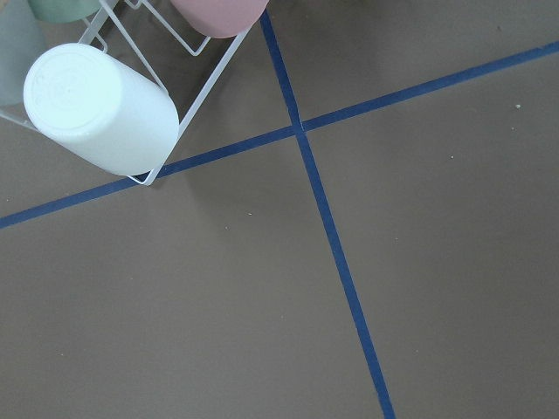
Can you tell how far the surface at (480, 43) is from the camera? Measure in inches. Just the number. 14.8
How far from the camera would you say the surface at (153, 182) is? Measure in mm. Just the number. 385
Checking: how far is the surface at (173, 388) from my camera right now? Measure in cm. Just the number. 37.6
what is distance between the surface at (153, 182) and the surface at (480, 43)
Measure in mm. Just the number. 332
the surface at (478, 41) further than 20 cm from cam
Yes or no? Yes
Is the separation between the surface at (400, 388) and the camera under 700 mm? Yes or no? Yes
